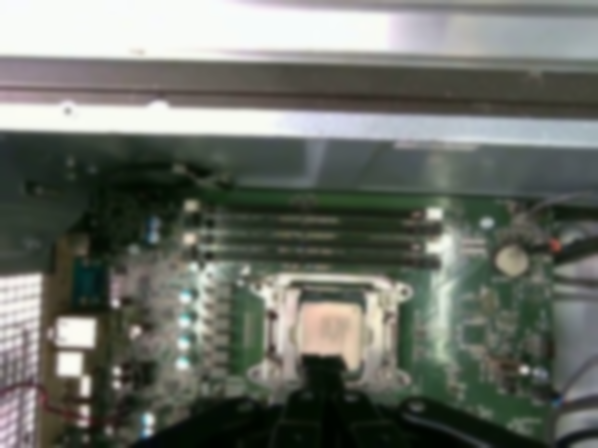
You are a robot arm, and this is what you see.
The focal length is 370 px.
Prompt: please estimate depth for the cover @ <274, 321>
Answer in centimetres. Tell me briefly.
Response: The cover @ <274, 321> appears at a camera distance of 23.4 centimeters.

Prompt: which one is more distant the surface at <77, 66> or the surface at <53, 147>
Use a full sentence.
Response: Ranking the surface at <77, 66> and the surface at <53, 147> by depth, the farther comes out as the surface at <53, 147>.

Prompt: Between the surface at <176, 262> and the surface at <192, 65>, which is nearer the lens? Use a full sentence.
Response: Of the surface at <192, 65> and the surface at <176, 262>, the camera is closer to the surface at <192, 65>.

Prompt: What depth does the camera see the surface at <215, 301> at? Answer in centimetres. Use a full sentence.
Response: The range from the camera to the surface at <215, 301> is 23.2 centimeters.

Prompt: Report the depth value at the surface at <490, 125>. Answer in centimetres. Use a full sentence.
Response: The surface at <490, 125> has a depth from the camera of 9.1 centimeters.

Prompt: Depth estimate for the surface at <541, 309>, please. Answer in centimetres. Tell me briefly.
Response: The surface at <541, 309> is at a depth of 23.5 centimeters.

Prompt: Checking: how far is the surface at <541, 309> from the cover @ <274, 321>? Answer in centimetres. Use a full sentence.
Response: The distance from the surface at <541, 309> to the cover @ <274, 321> is 17.2 centimeters.

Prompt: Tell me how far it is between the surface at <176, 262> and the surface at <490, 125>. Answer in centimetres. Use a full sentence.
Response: The surface at <490, 125> lies at a distance from the surface at <176, 262> of about 20.1 centimeters.

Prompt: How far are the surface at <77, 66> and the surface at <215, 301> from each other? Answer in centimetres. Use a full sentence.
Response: The estimated distance from the surface at <215, 301> to the surface at <77, 66> is 16.5 centimeters.

